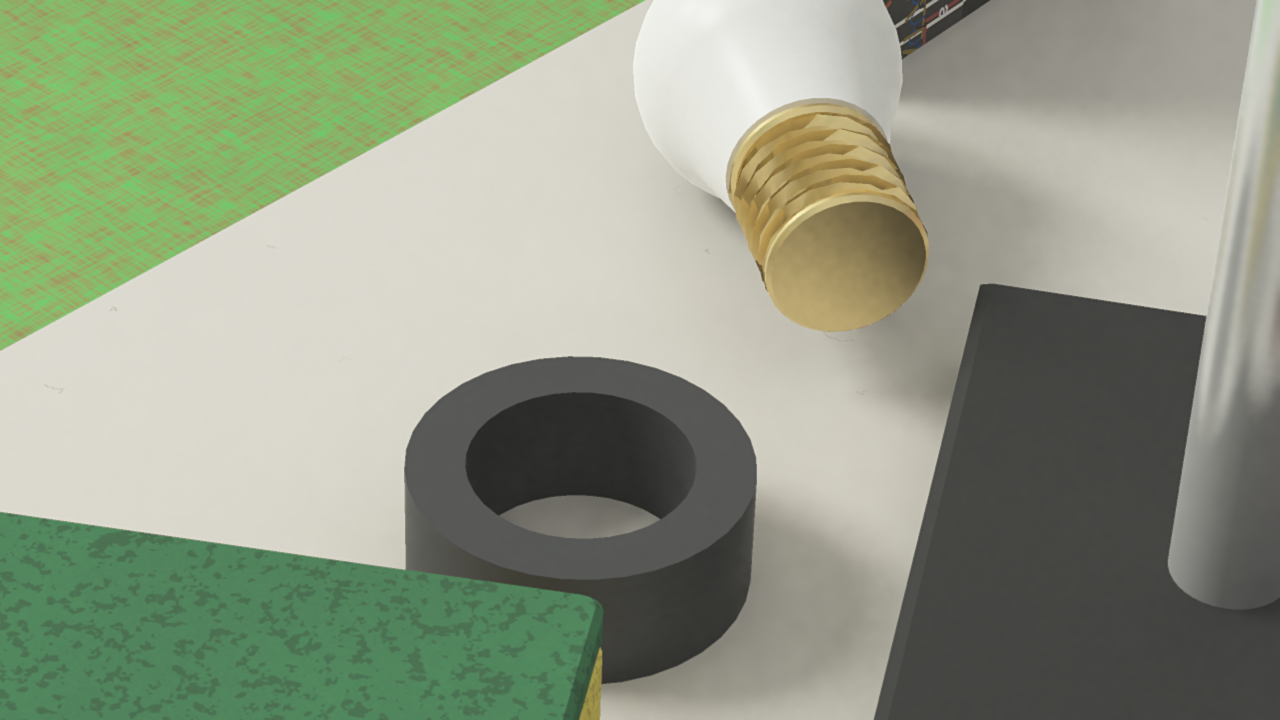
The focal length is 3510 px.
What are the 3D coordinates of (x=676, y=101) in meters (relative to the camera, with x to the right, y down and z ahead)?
(0.006, -0.040, 0.546)

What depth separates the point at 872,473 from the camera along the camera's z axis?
0.515m

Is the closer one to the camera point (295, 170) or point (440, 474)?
point (440, 474)

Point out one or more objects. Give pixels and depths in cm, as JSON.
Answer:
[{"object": "bulb", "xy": [791, 143], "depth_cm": 52.5}]

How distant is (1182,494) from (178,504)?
14.4cm

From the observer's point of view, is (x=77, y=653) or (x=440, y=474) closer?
(x=77, y=653)

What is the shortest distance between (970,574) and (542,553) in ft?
0.189

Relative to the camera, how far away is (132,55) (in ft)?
6.259

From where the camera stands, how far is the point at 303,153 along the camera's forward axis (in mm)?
1838

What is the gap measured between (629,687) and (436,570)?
0.101 ft

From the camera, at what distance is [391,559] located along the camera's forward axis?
0.496 metres

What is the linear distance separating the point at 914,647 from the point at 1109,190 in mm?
138

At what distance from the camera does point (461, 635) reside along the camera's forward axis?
42.8 centimetres

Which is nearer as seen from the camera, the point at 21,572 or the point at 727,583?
the point at 21,572

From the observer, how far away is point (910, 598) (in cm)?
46.9

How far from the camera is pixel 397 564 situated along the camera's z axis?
19.50 inches

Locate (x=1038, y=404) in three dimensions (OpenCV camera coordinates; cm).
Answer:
(5.7, 0.6, 50.2)

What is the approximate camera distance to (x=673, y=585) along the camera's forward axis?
1.544 ft
